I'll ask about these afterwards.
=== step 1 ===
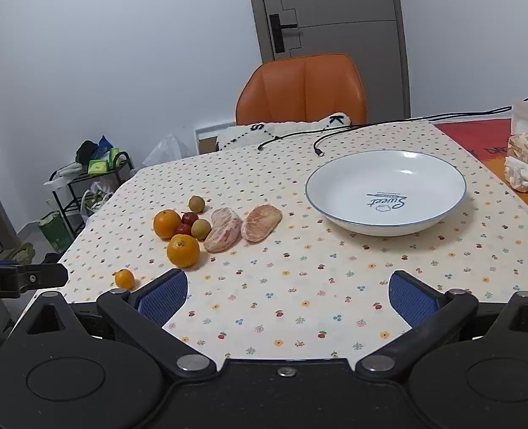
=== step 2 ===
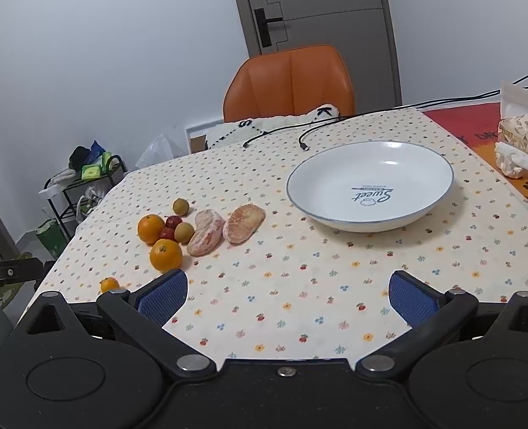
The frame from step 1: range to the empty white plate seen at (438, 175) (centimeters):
38.1
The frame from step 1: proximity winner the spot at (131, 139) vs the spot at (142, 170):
spot at (142, 170)
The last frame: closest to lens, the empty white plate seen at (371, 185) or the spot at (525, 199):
spot at (525, 199)
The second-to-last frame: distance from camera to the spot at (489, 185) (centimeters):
36.8
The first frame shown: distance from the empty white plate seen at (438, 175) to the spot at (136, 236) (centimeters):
44.6
